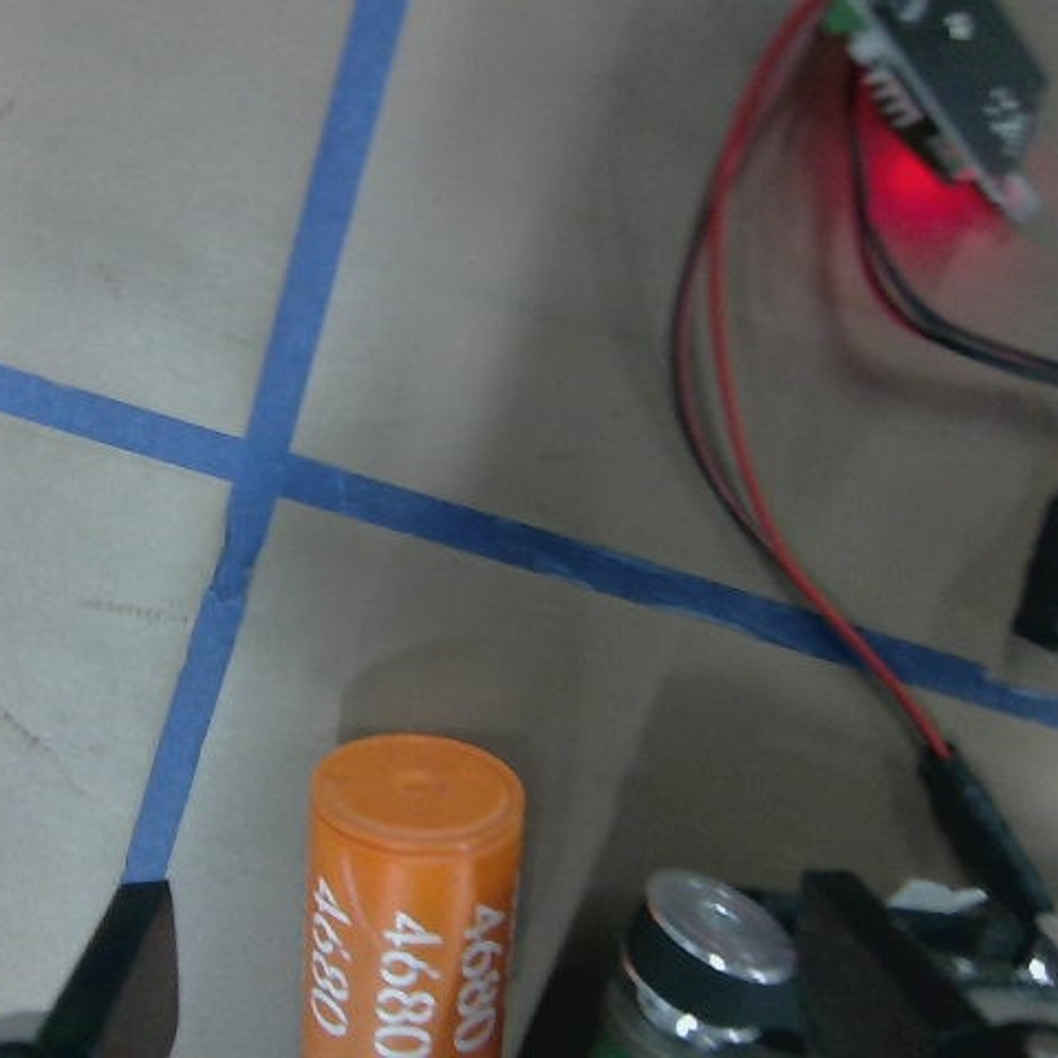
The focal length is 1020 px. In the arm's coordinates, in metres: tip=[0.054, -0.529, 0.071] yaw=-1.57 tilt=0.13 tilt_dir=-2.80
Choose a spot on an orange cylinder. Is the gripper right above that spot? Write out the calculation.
Orange cylinder: at (415, 814)
Spot straight below the gripper: (438, 698)
Offset right in the picture: about -0.008 m
Offset up in the picture: about -0.010 m
Picture right, in the arm's axes = (cos(yaw), sin(yaw)) = (cos(-1.57), sin(-1.57)) = (0.001, -1.000)
Picture up, in the arm's axes = (-sin(yaw), cos(yaw)) = (1.000, 0.001)
Move = offset right * picture right + offset up * picture up = -0.008 * (0.001, -1.000) + (-0.010) * (1.000, 0.001) = (-0.010, 0.008) m
New position = tip + move = (0.054, -0.529) + (-0.010, 0.008) = (0.044, -0.521) m
Distance to move = sqrt((-0.010)^2 + 0.008^2) = 0.013 m
Lined up (within 0.02 m)? 0.013 < 0.02, so yes
